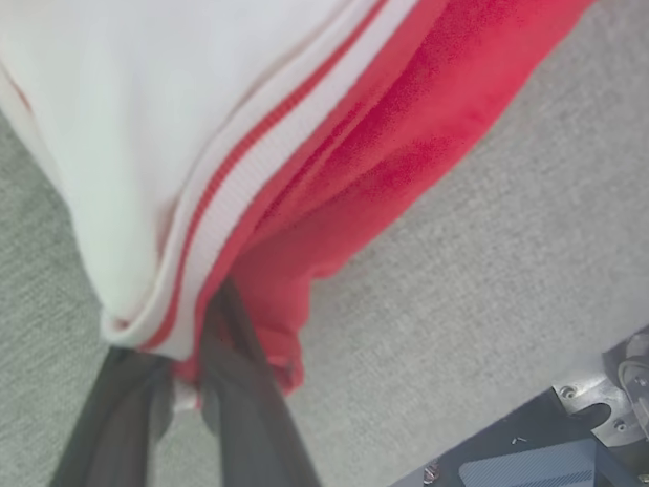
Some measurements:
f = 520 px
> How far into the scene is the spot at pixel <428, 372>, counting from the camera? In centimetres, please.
14.4 cm
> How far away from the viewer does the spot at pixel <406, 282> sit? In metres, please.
0.127 m
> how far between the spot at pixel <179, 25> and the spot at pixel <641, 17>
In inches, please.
3.7 in
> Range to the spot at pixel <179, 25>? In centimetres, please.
8.2 cm
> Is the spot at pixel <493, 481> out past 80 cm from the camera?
no
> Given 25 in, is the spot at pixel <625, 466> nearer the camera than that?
yes
